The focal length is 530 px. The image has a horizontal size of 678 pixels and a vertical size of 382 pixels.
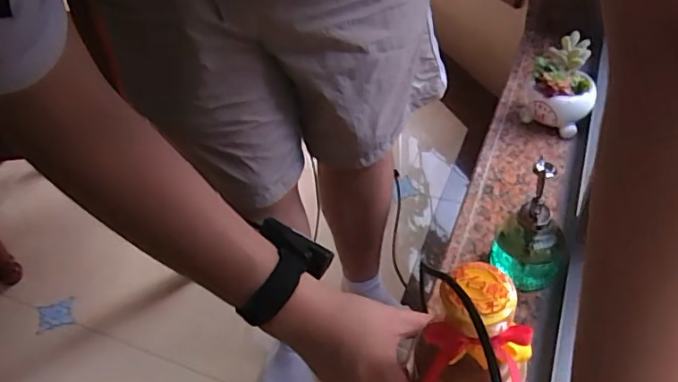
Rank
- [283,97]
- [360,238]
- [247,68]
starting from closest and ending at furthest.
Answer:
1. [247,68]
2. [283,97]
3. [360,238]

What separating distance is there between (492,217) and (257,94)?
33.5cm

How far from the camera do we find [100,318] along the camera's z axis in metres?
1.119

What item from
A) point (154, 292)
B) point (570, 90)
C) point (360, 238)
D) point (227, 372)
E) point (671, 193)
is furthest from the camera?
point (154, 292)

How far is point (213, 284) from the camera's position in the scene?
0.415 metres

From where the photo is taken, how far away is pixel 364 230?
0.844m

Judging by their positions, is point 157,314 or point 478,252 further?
point 157,314

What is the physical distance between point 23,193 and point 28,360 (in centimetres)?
46.6

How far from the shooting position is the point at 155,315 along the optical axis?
1.126 m

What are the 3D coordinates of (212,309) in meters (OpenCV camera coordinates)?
(-0.260, 0.244, 1.086)

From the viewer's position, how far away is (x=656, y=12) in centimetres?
19.3

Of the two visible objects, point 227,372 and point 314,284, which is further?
point 227,372

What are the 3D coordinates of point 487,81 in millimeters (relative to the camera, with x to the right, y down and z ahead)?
(383, -282, 1363)

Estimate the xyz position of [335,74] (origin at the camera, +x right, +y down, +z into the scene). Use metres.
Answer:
(-0.004, -0.132, 0.598)

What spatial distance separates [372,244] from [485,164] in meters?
0.238

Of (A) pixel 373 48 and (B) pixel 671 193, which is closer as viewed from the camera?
(B) pixel 671 193

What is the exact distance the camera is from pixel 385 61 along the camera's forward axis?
0.616m

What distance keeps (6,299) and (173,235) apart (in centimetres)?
112.1

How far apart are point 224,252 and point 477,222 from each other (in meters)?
0.381

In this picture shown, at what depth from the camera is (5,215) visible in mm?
1369

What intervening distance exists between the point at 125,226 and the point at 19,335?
3.528ft

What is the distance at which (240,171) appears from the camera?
2.116ft

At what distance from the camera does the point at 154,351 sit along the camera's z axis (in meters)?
1.095
